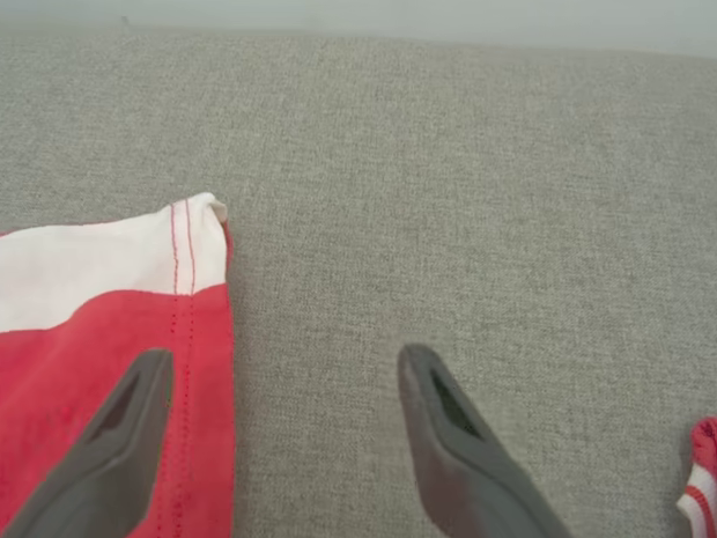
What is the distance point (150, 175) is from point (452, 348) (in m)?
0.136

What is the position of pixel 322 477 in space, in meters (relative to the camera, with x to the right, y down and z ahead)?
(-0.010, 0.060, 0.158)

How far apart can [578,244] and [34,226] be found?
203 mm

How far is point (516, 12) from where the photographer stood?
43.4 cm

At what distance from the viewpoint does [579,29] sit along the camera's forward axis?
0.441 metres

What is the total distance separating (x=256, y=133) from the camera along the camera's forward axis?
24.7 centimetres

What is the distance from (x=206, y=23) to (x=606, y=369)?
1.305 feet

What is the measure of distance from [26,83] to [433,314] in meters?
0.221

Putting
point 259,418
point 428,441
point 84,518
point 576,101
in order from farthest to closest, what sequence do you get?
point 576,101 > point 259,418 > point 428,441 > point 84,518

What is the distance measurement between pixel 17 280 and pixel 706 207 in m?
0.257

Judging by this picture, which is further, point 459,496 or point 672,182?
point 672,182

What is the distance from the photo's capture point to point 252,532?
0.148m

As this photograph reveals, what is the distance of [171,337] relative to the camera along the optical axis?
0.550ft

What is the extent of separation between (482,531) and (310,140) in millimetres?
201

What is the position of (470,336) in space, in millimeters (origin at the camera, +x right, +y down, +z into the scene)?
(37, 22, 191)

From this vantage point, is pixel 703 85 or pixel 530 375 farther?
pixel 703 85

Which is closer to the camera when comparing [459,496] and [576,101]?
[459,496]

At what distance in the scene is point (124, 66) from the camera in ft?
0.918

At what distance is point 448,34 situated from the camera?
44.8 cm

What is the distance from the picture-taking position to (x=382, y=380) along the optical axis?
0.178 m

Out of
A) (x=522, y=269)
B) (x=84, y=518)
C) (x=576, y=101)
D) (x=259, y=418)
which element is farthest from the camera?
(x=576, y=101)

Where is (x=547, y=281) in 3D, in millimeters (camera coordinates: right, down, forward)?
(66, 5, 207)

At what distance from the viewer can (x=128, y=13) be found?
453mm
